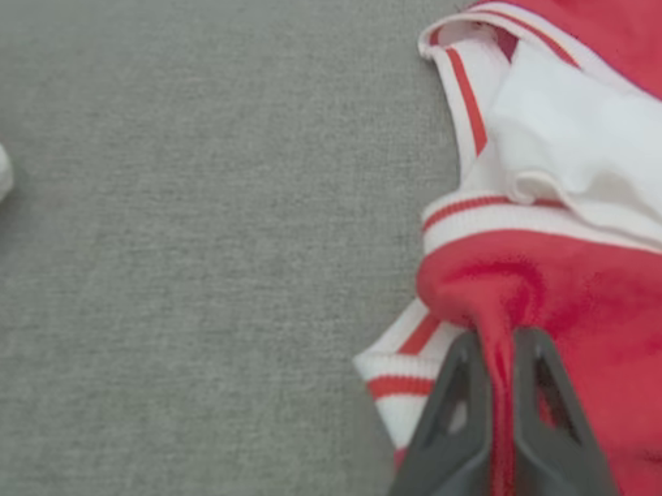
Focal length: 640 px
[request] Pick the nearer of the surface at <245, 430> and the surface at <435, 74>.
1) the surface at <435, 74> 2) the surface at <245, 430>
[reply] 2
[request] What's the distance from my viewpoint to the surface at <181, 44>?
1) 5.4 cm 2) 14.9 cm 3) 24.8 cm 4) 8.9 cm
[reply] 3
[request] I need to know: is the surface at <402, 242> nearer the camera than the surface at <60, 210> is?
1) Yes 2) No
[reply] 1
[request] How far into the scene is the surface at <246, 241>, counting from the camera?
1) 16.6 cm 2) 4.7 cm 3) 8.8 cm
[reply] 1
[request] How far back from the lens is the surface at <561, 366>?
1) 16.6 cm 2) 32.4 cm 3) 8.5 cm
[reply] 3
